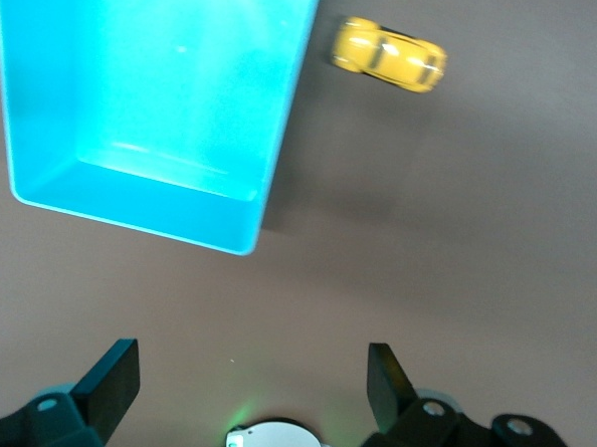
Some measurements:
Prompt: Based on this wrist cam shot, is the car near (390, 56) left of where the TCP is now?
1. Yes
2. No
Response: 2. No

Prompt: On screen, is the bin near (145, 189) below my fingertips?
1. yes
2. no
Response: 2. no

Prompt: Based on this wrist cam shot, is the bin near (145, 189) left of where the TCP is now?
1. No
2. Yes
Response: 2. Yes

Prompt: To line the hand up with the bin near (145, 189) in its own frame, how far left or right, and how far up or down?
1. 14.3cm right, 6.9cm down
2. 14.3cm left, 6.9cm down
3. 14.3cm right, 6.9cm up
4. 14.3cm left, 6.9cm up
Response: 4. 14.3cm left, 6.9cm up

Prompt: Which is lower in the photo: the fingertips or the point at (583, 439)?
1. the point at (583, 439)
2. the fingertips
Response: 1. the point at (583, 439)

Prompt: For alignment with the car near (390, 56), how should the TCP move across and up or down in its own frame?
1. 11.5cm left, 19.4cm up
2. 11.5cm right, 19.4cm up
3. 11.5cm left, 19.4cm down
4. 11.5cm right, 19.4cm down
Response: 2. 11.5cm right, 19.4cm up

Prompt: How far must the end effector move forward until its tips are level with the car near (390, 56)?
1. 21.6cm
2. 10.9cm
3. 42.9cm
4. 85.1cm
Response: 1. 21.6cm

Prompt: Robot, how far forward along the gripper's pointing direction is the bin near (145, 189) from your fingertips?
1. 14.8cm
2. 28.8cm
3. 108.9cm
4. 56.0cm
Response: 2. 28.8cm

